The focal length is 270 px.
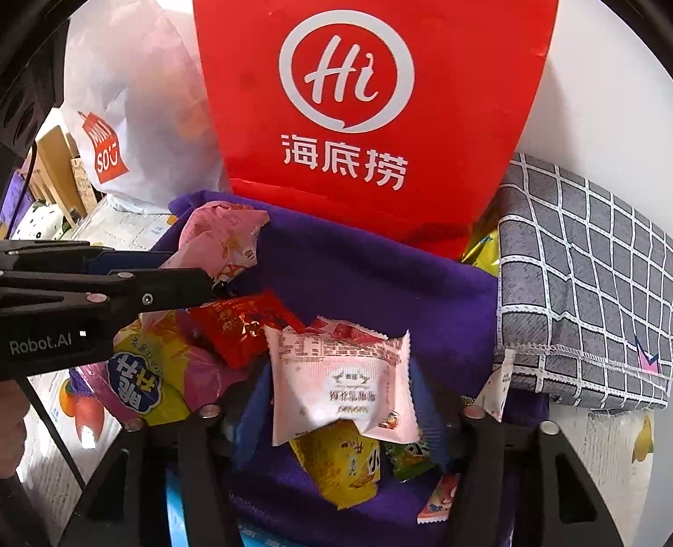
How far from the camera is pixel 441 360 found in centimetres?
18.1

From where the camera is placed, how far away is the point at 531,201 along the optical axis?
0.646 ft

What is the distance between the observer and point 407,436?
0.10 m

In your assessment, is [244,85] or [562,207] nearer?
[244,85]

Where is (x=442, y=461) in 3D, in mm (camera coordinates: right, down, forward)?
(32, 56, 62)

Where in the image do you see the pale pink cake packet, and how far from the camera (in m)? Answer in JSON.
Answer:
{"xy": [337, 377], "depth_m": 0.103}

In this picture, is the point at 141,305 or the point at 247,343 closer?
the point at 141,305

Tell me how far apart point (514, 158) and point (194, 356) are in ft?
1.05

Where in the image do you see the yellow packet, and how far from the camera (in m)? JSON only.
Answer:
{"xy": [346, 464], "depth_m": 0.107}

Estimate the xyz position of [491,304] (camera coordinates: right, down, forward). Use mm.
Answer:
(120, 23, 183)

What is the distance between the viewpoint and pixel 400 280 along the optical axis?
21.3cm

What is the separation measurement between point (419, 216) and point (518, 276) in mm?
87

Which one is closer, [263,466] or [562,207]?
[263,466]

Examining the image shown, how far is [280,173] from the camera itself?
0.695 feet

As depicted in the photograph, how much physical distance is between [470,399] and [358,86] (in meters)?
0.22

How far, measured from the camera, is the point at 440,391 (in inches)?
3.24

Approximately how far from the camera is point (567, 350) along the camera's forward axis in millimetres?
131

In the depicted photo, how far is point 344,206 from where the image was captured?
0.701ft

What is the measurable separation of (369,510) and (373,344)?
11.5cm
